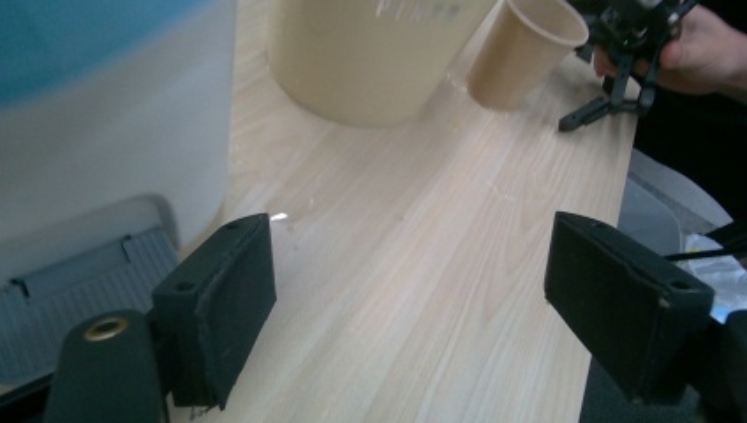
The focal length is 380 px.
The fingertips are 110 mm off the table.
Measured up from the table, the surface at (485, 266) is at 0 mm.
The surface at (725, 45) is 99 mm above the table.
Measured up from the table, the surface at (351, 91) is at 32 mm.
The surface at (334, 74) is 41 mm above the table.
